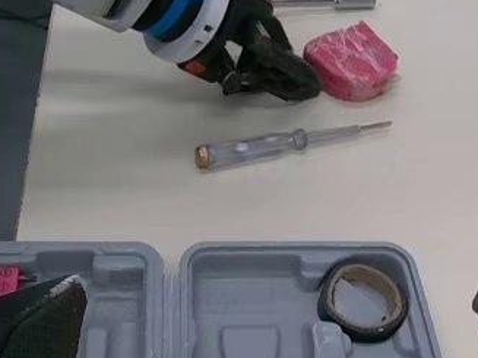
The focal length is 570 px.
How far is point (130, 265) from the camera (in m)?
0.28
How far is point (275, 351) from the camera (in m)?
0.27
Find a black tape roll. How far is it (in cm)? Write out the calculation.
Location: (350, 269)
Edge pixels: (325, 278), (397, 325)
Apparent size = √((397 − 325)² + (325 − 278)²) = 86 px
Real size ≈ 4.2 cm
Depth = focal length × real size / apparent size = 570 × 4.2 / 86 = 27.8 cm
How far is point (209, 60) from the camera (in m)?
0.34
